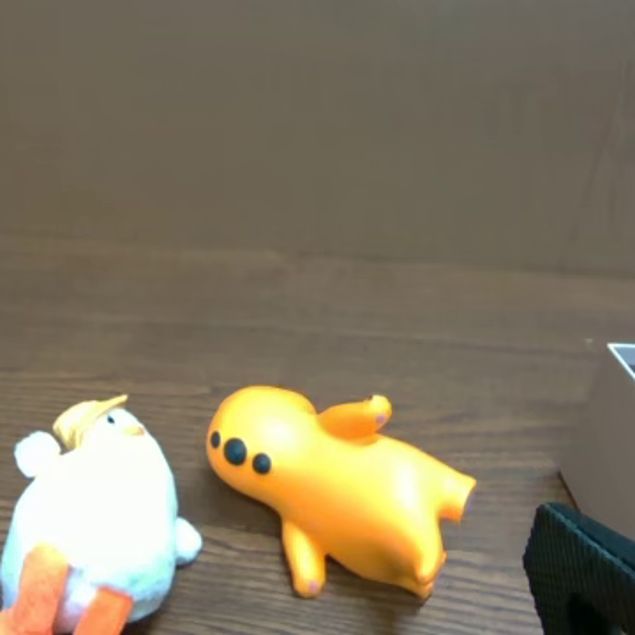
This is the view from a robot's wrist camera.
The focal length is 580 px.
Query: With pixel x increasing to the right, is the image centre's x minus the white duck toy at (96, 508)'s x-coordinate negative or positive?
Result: positive
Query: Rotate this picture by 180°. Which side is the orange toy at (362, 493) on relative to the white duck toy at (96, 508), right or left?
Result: left
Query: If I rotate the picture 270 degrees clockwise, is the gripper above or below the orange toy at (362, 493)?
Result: below
